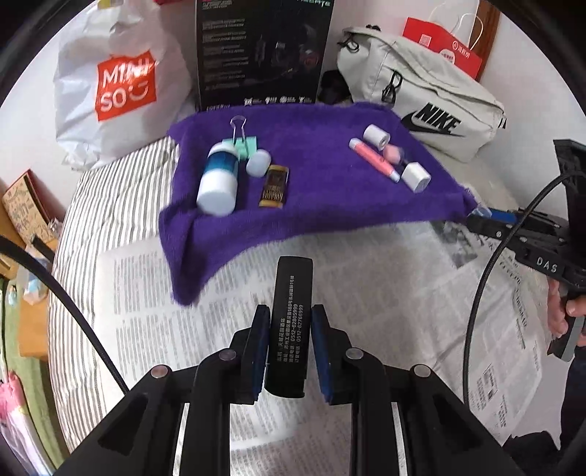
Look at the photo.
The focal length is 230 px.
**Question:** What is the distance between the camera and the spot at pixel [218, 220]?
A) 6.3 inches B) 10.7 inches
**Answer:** A

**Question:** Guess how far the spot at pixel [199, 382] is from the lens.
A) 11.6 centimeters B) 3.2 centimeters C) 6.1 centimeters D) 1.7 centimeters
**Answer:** C

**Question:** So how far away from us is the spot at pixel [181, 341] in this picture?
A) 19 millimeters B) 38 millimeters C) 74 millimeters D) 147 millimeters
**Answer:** D

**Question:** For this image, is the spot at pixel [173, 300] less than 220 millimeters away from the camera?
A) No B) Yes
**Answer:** B

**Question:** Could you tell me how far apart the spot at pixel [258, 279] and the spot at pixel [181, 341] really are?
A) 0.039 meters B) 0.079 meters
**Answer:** B

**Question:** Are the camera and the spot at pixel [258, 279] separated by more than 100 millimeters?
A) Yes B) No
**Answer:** A

